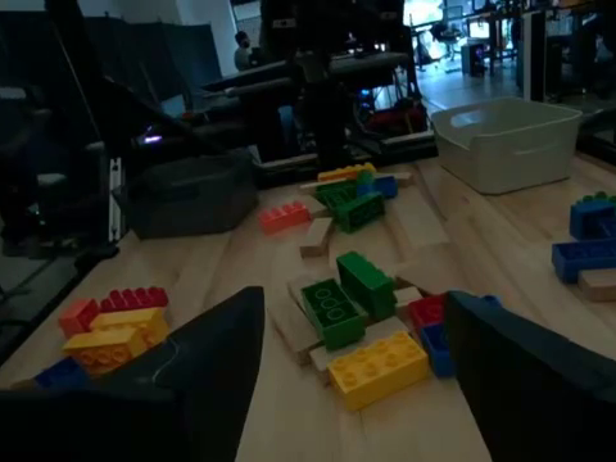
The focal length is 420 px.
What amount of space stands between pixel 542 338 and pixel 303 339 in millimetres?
270

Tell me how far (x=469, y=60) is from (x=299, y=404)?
4.51 meters

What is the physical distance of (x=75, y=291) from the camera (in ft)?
1.77

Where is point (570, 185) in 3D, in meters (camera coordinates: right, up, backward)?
(0.330, 0.057, -0.512)

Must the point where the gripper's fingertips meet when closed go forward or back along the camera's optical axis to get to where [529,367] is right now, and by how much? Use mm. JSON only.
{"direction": "back", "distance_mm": 39}

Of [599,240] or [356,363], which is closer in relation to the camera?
[356,363]

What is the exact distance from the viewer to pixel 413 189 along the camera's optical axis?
23.92 inches

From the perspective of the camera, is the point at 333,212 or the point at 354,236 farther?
the point at 333,212

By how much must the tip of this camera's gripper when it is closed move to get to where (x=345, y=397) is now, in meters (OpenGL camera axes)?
(0.011, -0.089, -0.160)

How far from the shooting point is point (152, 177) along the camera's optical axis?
2.182 feet

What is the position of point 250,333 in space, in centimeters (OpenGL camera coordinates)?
(-1.2, -2.2, -9.1)

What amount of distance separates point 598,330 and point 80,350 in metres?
0.41

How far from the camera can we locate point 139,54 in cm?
313.6

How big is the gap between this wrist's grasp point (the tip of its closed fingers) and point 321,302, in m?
0.23

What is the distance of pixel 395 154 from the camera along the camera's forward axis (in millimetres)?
735

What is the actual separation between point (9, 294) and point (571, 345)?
129.24 inches

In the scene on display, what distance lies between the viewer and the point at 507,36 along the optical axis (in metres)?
4.00

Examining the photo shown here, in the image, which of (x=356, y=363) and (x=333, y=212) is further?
(x=333, y=212)

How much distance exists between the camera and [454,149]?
584 mm

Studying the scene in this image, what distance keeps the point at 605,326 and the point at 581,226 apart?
13.0 cm

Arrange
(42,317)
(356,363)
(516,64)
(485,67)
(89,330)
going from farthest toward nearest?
(485,67) → (516,64) → (42,317) → (89,330) → (356,363)

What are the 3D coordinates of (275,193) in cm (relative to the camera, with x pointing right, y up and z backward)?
(-5.6, 6.6, -72.8)

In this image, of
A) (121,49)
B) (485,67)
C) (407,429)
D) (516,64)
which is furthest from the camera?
(485,67)

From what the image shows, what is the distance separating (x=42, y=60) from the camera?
2.19 meters

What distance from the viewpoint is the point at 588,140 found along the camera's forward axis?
0.59 m

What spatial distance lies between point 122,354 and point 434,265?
29.9 centimetres

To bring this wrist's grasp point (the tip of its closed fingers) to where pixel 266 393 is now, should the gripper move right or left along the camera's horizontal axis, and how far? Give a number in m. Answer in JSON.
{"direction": "left", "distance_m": 0.044}
